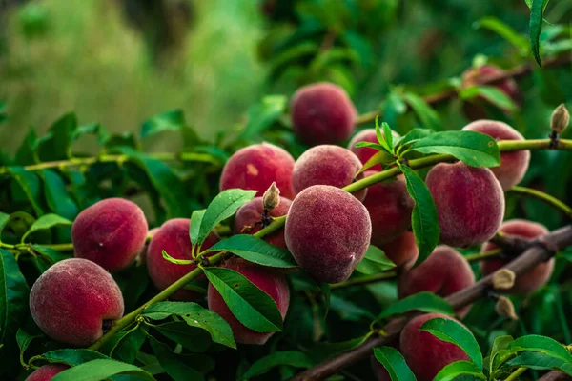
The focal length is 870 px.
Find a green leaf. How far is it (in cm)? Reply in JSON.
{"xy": [421, 214], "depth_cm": 61.5}
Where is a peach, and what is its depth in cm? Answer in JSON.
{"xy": [75, 302], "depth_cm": 59.5}
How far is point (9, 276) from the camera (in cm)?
62.9
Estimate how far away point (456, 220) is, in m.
0.629
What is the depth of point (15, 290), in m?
0.629
